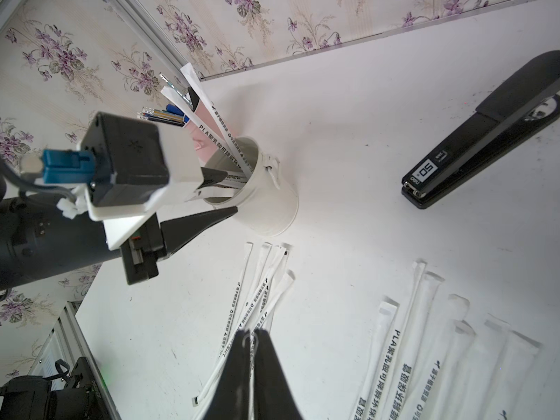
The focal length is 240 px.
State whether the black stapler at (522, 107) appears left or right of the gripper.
Right
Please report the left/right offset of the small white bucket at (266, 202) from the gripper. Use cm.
Right: 2.3cm
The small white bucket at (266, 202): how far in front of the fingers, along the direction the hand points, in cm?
20.4cm
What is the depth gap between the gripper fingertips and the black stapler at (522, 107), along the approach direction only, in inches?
6.1in
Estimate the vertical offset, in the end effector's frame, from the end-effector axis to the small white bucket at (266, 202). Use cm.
Down: 3.7cm
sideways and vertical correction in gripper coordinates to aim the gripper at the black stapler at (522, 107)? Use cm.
Right: 23.4cm, then up: 7.0cm
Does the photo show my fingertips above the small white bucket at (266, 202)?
No
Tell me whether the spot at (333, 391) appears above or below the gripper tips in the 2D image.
Below
